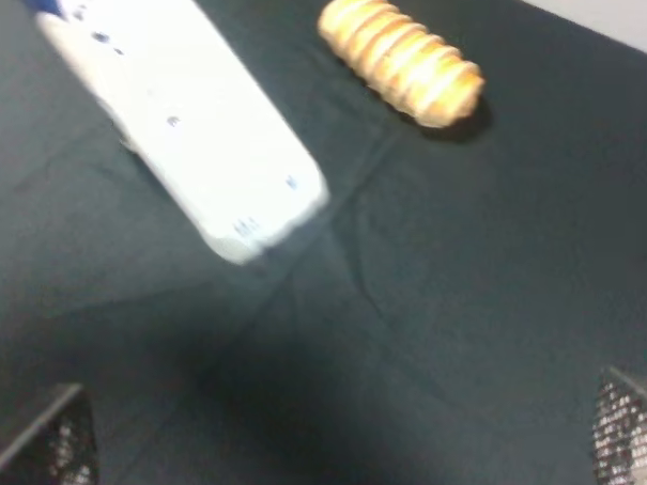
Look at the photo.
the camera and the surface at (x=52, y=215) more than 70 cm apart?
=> Nope
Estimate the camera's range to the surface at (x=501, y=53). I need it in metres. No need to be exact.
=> 0.55 m
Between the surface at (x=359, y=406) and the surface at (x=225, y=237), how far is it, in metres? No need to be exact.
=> 0.17 m
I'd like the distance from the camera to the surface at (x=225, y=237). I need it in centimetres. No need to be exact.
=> 27 cm
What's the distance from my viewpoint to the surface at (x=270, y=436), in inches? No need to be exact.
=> 15 in
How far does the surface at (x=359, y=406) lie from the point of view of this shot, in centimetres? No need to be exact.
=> 39 cm
